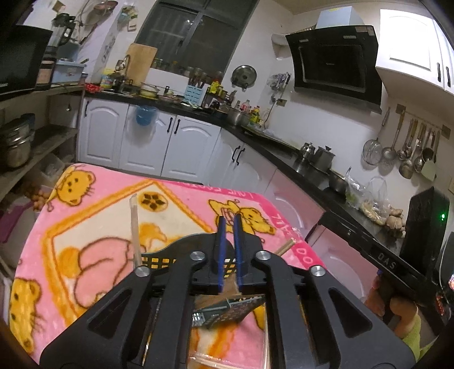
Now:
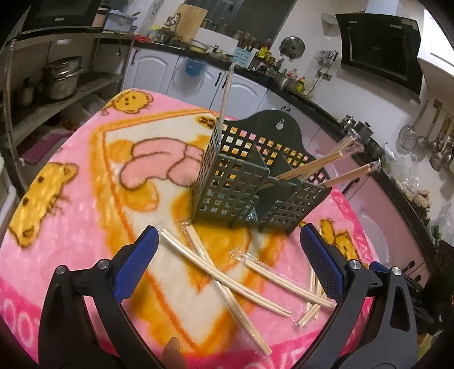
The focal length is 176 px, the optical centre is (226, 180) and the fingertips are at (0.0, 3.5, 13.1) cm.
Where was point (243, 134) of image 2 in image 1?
[166, 261]
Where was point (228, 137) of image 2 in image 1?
[152, 265]
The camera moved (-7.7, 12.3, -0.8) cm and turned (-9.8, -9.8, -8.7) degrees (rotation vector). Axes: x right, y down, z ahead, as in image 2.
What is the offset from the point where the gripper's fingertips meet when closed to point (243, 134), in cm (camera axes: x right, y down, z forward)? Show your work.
In image 1: (166, 261)
Lens distortion: too large to triangulate
Estimated depth ~ 24.0 cm
Right of the camera ~ 2.4 cm
Down from the camera ~ -6.4 cm
From the fingertips = (right, down, depth) - fingertips = (2.4, -6.4, 24.0) - (0.0, 3.5, 13.1) = (2.4, -9.9, 10.9) cm
Between the fingers? no
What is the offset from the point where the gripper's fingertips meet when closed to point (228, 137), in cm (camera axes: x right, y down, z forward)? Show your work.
In image 1: (152, 265)
Lens distortion: too large to triangulate
Estimated depth ~ 23.9 cm
Right of the camera ~ 0.2 cm
Down from the camera ~ -6.1 cm
From the fingertips = (right, down, depth) - fingertips = (0.2, -6.1, 23.9) - (0.0, 3.5, 13.1) = (0.2, -9.6, 10.8) cm
Between the fingers? no
